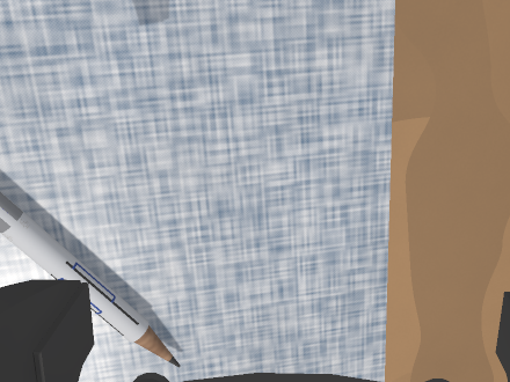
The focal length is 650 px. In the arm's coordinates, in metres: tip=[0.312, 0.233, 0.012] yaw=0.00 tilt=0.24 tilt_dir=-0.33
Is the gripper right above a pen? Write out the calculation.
Pen: at (39, 245)
Going straight down, the gripper lands at: (240, 171)
Error right in the image ≈ -0.062 m
Error up in the image ≈ -0.017 m
Image right, in the arm's axes = (cos(yaw), sin(yaw)) = (cos(0.00), sin(0.00)) = (1.000, 0.000)
Image up, in the arm's axes = (-sin(yaw), cos(yaw)) = (0.000, 1.000)
Move = error right × image right + error up × image up = -0.062 × (1.000, 0.000) + (-0.017) × (0.000, 1.000) = (-0.062, -0.017) m
New position = tip + move = (0.312, 0.233) + (-0.062, -0.017) = (0.250, 0.216) m
Length of the move = √((-0.062)² + (-0.017)²) = 0.064 m
Lined up (within 0.02 m)? 0.064 ≥ 0.02, so no
